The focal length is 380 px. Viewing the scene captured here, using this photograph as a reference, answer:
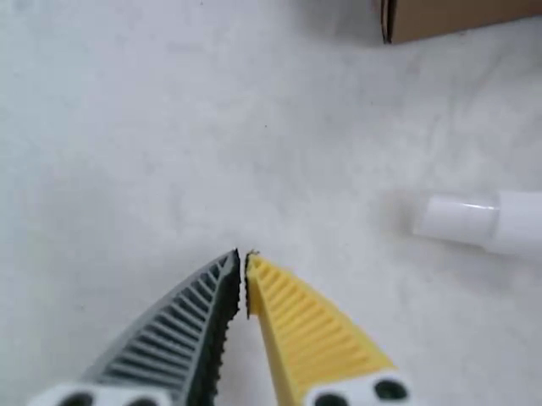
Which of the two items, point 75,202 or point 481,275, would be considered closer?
point 481,275

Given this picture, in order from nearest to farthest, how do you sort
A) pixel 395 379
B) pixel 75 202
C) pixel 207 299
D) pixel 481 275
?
pixel 395 379 → pixel 207 299 → pixel 481 275 → pixel 75 202

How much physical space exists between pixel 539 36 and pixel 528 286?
0.117 meters

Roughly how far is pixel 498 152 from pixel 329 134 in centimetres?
7.7

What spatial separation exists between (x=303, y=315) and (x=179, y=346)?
0.034 m

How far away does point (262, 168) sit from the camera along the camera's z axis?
7.82 inches

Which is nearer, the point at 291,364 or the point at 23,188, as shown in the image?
the point at 291,364

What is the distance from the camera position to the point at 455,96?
184mm

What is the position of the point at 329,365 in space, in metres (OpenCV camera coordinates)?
(0.013, 0.037, 0.087)

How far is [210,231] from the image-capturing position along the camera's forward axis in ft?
0.651

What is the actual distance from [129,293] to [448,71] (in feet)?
0.646

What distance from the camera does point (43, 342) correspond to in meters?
0.208

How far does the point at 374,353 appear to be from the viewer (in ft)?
0.292

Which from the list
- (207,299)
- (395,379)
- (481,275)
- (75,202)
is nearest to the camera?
(395,379)

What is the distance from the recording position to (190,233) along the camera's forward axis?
0.659 feet

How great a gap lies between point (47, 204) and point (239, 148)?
0.404ft

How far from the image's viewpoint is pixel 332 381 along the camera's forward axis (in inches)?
3.23

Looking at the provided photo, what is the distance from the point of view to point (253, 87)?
0.690ft

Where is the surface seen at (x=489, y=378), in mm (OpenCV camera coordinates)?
(89, 71, 157)

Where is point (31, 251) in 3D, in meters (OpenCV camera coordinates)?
(-0.142, 0.028, 0.227)

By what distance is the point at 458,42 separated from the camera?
0.189 m

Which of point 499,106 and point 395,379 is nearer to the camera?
point 395,379

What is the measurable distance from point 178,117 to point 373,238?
0.414 ft
